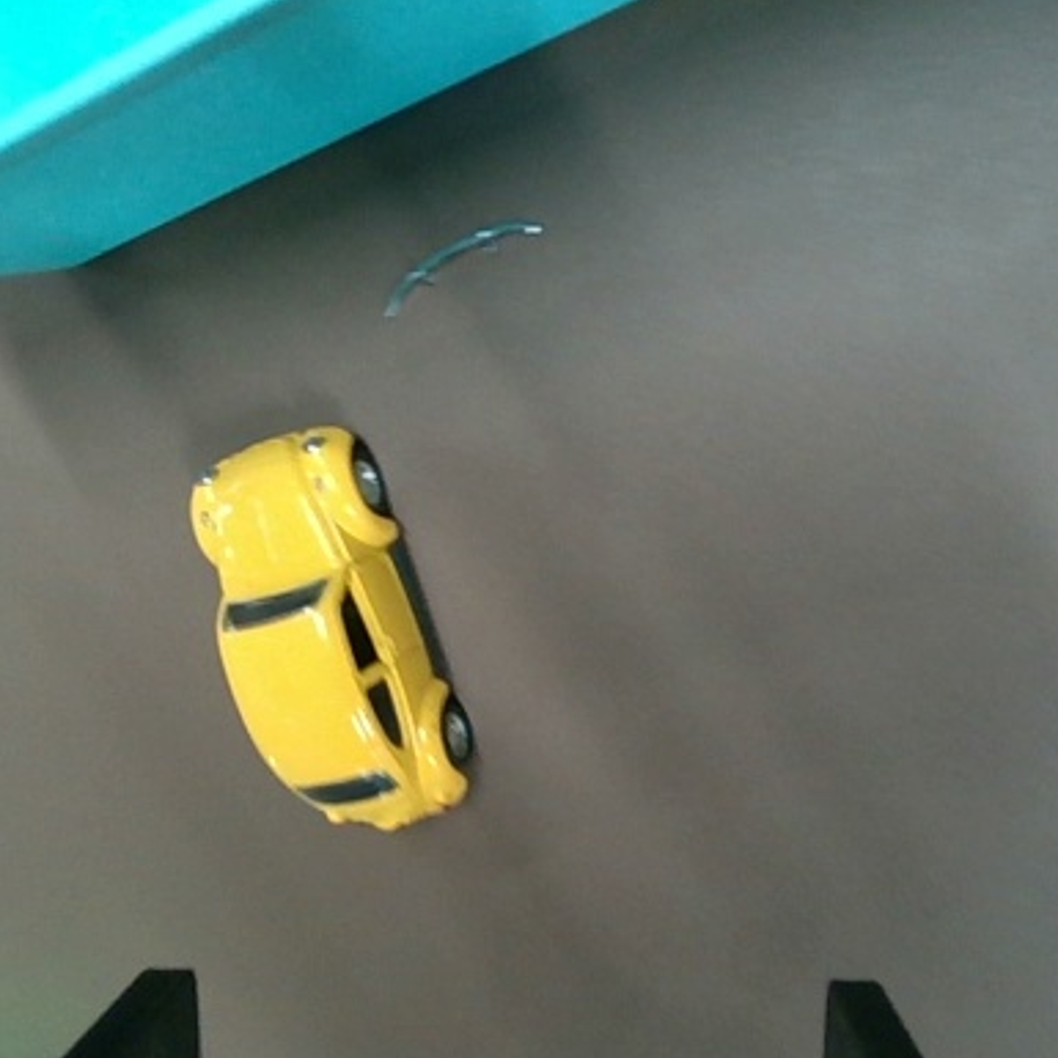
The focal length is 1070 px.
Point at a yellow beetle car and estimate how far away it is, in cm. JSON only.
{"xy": [336, 671], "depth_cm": 25.4}
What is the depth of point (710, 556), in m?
0.26
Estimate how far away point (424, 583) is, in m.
0.28
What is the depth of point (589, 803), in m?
0.29
